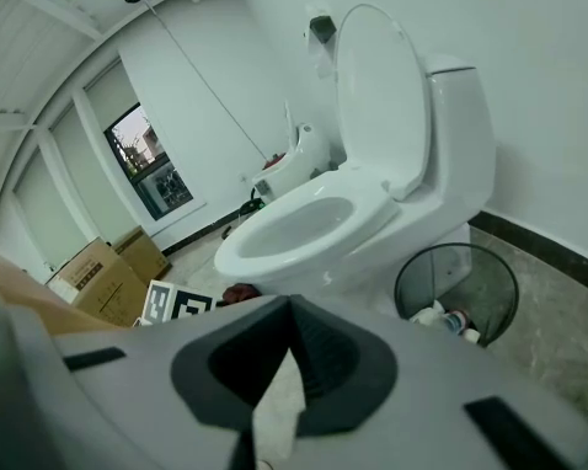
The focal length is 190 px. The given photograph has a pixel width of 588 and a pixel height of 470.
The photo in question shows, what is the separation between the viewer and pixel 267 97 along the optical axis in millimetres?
1613

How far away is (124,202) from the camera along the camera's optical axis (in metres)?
1.903

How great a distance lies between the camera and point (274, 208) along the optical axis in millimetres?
582

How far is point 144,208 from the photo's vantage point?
2.135 m

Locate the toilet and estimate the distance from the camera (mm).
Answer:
(380, 198), 321 mm

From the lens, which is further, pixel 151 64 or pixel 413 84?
pixel 151 64

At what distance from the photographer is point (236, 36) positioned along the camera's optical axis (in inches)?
48.93

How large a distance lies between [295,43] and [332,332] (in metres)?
1.712

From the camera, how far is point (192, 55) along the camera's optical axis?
49.81 inches

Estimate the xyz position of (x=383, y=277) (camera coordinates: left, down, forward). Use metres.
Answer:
(-0.196, 0.098, 0.392)

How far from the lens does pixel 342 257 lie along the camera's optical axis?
1.038 feet

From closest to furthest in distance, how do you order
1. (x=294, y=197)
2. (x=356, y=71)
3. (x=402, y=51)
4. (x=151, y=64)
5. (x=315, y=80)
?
(x=402, y=51) → (x=356, y=71) → (x=294, y=197) → (x=315, y=80) → (x=151, y=64)

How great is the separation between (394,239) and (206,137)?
2090 mm

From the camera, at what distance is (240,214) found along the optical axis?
6.732 ft

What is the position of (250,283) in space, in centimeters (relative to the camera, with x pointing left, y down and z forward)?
(8.5, 9.7, 35.9)

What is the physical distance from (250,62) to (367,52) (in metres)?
1.904

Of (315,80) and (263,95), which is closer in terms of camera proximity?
(315,80)

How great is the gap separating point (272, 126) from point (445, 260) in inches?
75.62
